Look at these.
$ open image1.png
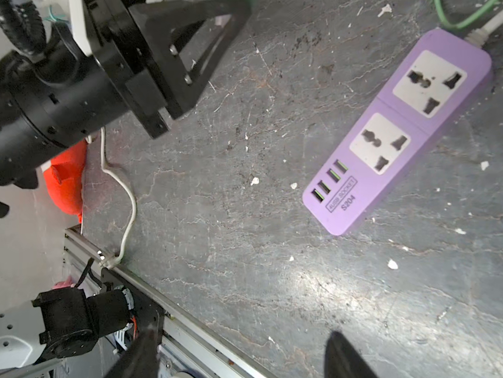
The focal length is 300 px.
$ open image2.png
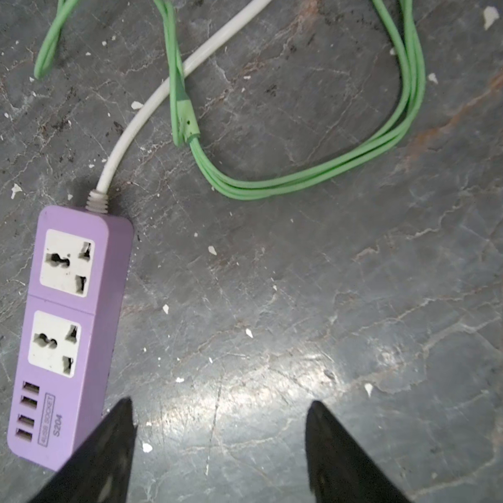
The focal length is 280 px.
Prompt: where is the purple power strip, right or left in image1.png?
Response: right

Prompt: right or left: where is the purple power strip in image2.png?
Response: left

